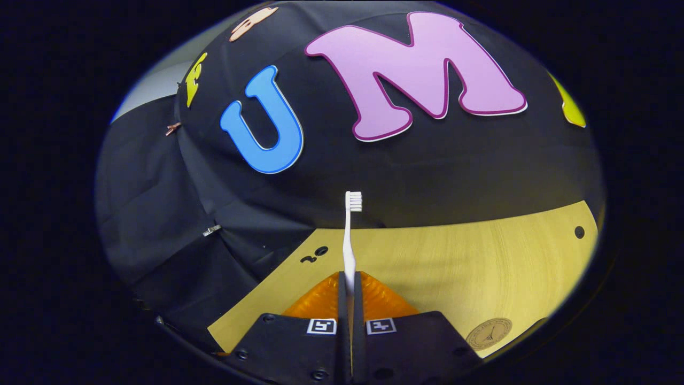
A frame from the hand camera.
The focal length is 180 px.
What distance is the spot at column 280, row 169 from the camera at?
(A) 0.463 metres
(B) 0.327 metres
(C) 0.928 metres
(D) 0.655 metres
A
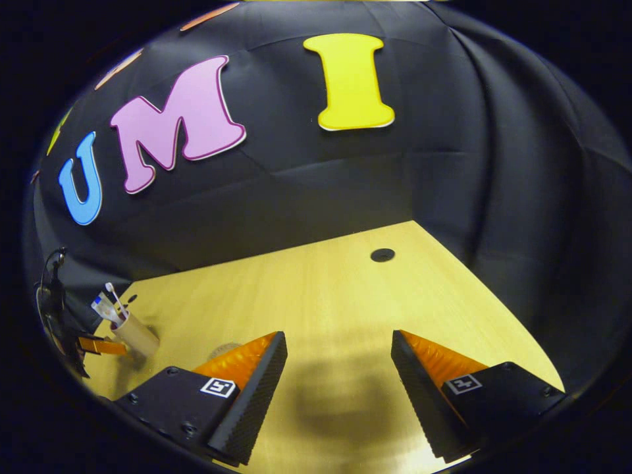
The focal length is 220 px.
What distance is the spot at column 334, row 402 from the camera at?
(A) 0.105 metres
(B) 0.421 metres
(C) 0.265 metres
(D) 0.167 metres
D
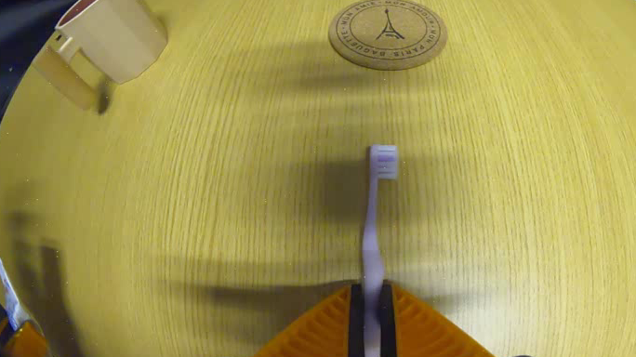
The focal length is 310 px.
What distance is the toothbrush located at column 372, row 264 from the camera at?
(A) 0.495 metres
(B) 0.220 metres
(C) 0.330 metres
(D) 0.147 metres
D
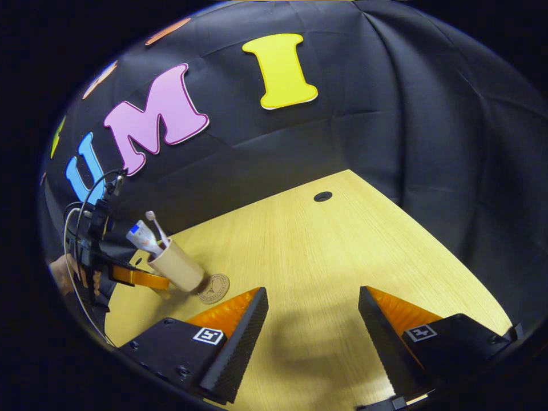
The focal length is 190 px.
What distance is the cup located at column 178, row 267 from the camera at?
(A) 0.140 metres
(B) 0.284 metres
B
